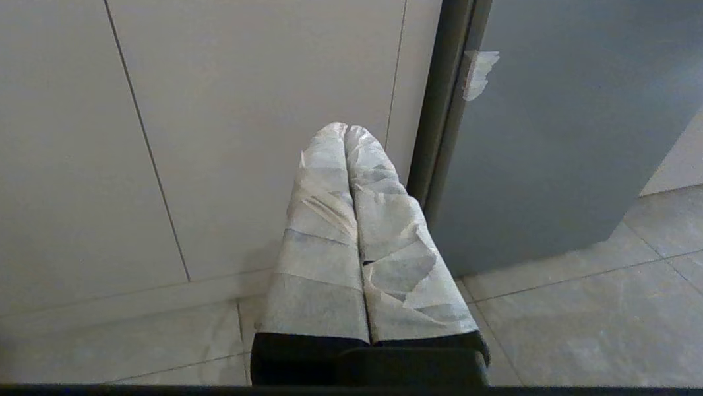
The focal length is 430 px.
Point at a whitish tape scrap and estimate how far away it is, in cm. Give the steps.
Position in the image: (483, 58)
Opposite edges: (479, 94), (482, 51)
Size in the image = √((482 - 479)² + (94 - 51)²) = 43 px
Actual size ≈ 7.5 cm
Distance = focal length · actual size / size in the image = 430 · 7.5 / 43 = 75.0 cm
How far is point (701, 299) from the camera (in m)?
1.139
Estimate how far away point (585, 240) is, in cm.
121.5
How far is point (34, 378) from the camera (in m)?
0.965
